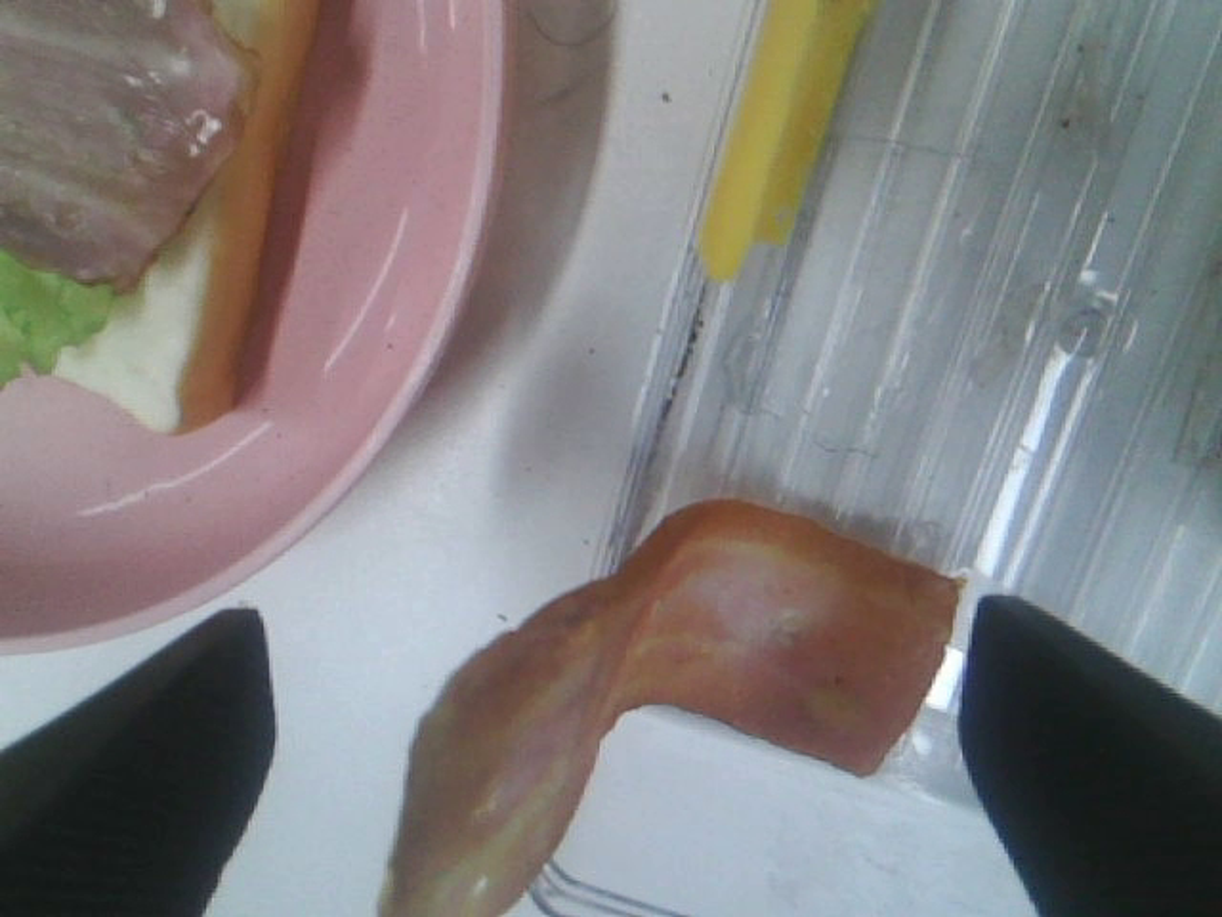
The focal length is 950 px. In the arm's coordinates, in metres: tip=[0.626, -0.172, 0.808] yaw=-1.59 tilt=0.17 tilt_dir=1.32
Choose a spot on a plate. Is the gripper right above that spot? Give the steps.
Plate: at (128, 524)
Where the gripper would land: (613, 666)
Error right in the image ≈ -0.100 m
Error up in the image ≈ -0.009 m, after correcting for the viewing angle (in raw pixels, the point is above the landing spot)
Image right, in the arm's axes = (cos(yaw), sin(yaw)) = (cos(-1.59), sin(-1.59)) = (-0.019, -1.000)
Image up, in the arm's axes = (-sin(yaw), cos(yaw)) = (1.000, -0.019)
Move = error right × image right + error up × image up = -0.100 × (-0.019, -1.000) + (-0.009) × (1.000, -0.019) = (-0.007, 0.100) m
Goal = tip + move = (0.626, -0.172) + (-0.007, 0.100) = (0.619, -0.072) m
Length of the move = √((-0.007)² + 0.100²) = 0.100 m
Lined up (within 0.02 m)? 0.100 ≥ 0.02, so no
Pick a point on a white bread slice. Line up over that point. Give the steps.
White bread slice: at (163, 358)
Where the gripper would land: (613, 666)
Error right in the image ≈ -0.082 m
Error up in the image ≈ 0.026 m
Image right, in the arm's axes = (cos(yaw), sin(yaw)) = (cos(-1.59), sin(-1.59)) = (-0.019, -1.000)
Image up, in the arm's axes = (-sin(yaw), cos(yaw)) = (1.000, -0.019)
Move = error right × image right + error up × image up = -0.082 × (-0.019, -1.000) + 0.026 × (1.000, -0.019) = (0.028, 0.082) m
Goal = tip + move = (0.626, -0.172) + (0.028, 0.082) = (0.654, -0.090) m
Length of the move = √(0.028² + 0.082²) = 0.087 m
Lined up to begin with (within 0.02 m)? 0.087 ≥ 0.02, so no
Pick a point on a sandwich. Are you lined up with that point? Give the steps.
Sandwich: at (142, 153)
Where the gripper would land: (613, 666)
Error right in the image ≈ -0.078 m
Error up in the image ≈ 0.060 m
Image right, in the arm's axes = (cos(yaw), sin(yaw)) = (cos(-1.59), sin(-1.59)) = (-0.019, -1.000)
Image up, in the arm's axes = (-sin(yaw), cos(yaw)) = (1.000, -0.019)
Move = error right × image right + error up × image up = -0.078 × (-0.019, -1.000) + 0.060 × (1.000, -0.019) = (0.061, 0.077) m
Goal = tip + move = (0.626, -0.172) + (0.061, 0.077) = (0.687, -0.095) m
Length of the move = √(0.061² + 0.077²) = 0.098 m
Lined up (within 0.02 m)? 0.098 ≥ 0.02, so no
